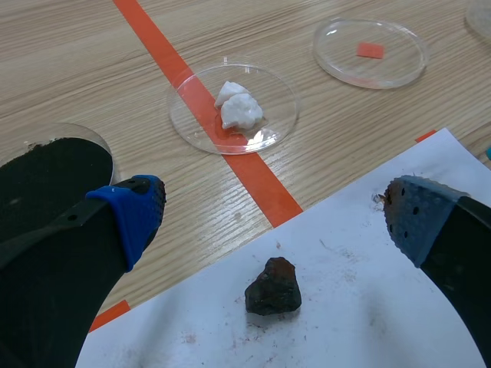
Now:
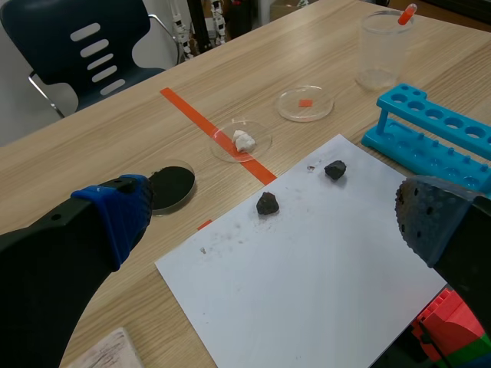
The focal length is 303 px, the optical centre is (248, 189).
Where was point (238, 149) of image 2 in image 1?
[226, 124]
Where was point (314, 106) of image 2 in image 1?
[387, 59]
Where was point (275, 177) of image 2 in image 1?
[297, 209]
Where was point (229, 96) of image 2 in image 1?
[225, 14]
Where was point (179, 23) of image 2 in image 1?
out of view
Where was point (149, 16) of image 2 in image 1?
out of view
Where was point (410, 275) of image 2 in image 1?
out of view
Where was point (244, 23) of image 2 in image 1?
out of view
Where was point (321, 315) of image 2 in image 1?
out of view
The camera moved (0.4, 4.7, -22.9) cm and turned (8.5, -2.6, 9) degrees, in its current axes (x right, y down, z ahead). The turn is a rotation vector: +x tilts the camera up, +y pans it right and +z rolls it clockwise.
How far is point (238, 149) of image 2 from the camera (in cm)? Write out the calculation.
In image 1: (226, 124)
Lens distortion: small
With the camera's turn undone = (226, 124) rotated by (-8.5, 2.6, -9) degrees = (234, 173)
Shift in y = 173 - 149 = 24 px
Pixels from centre = 173 - 189 = -16 px
Depth = (focal length × move down - pixels from centre × move ahead) / shift = (303 × 4.7 - (-16) × (-22.9)) / 24 = (1424.1 - 366.4) / 24 = 1057.7 / 24 = 44.1 cm
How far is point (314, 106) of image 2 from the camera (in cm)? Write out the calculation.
In image 1: (387, 59)
Lens distortion: small
With the camera's turn undone = (387, 59) rotated by (-8.5, 2.6, -9) degrees = (378, 87)
Shift in x = 378 - 314 = 64 px
Pixels from centre = 378 - 248 = 130 px
Depth = (focal length × move right - pixels from centre × move ahead) / shift = (303 × 0.4 - 130 × (-22.9)) / 64 = (121.2 - (-2977)) / 64 = 3098.2 / 64 = 48.4 cm
